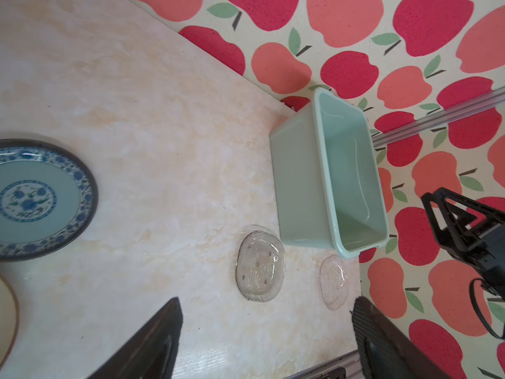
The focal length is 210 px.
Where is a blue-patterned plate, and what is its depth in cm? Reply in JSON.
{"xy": [32, 184], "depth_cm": 29.7}
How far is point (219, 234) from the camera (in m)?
0.466
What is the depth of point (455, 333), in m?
0.615
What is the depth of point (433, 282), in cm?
67.8
